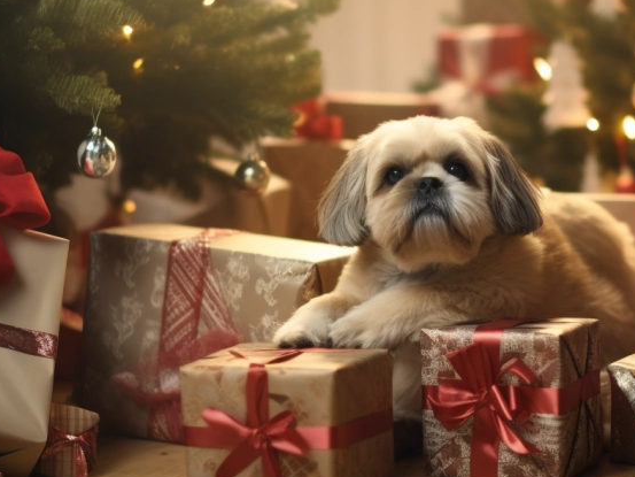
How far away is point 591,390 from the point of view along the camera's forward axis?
2177 millimetres

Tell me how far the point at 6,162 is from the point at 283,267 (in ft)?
2.24

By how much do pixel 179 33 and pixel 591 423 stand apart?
1447 mm

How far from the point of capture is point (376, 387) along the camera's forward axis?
209cm

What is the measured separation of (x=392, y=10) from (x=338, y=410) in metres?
5.47

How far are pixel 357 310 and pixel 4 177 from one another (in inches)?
33.0

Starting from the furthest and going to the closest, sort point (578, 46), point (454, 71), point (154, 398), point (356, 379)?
point (454, 71)
point (578, 46)
point (154, 398)
point (356, 379)

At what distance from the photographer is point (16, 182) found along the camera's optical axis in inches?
89.3

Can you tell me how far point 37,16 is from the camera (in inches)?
96.1

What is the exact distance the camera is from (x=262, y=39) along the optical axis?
10.8 ft

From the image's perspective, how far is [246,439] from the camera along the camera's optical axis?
2.00 m

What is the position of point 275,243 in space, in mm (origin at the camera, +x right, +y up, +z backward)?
(-112, -12, -2687)

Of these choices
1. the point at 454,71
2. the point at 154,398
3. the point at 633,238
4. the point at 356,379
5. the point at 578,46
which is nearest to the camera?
the point at 356,379

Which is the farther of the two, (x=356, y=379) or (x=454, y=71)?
(x=454, y=71)

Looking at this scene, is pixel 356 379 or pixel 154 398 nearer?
pixel 356 379

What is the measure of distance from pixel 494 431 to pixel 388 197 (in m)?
0.56

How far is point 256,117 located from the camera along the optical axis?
290 centimetres

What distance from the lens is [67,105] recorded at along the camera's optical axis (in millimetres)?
2411

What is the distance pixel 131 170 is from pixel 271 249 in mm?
715

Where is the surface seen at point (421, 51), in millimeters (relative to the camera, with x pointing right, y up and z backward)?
(747, 1340, -7100)

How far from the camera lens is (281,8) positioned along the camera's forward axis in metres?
3.04

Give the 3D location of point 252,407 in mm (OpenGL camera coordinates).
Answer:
(-128, -332, -1996)

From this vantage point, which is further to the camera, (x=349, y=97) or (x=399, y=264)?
(x=349, y=97)
